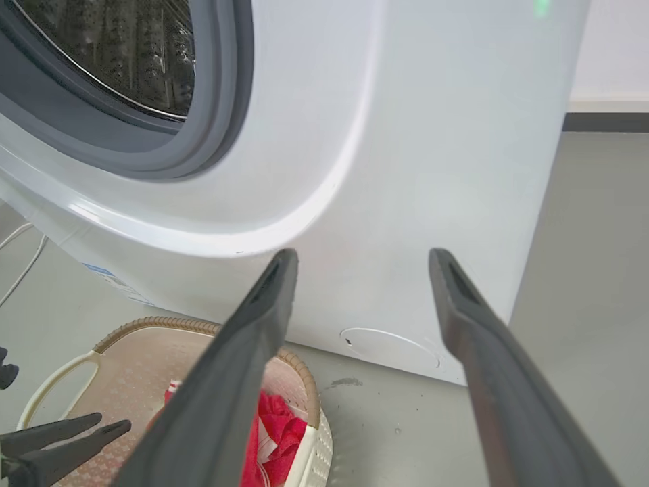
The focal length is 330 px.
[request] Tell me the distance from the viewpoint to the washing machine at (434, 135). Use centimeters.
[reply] 14.9 centimeters
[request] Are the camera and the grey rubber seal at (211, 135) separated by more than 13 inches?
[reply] No
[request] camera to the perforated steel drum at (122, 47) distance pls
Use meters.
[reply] 0.519 meters
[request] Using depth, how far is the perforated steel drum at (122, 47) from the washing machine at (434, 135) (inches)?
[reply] 22.5 inches
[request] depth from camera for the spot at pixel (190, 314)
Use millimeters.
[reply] 559 millimeters
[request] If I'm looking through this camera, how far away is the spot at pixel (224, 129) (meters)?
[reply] 0.224 meters
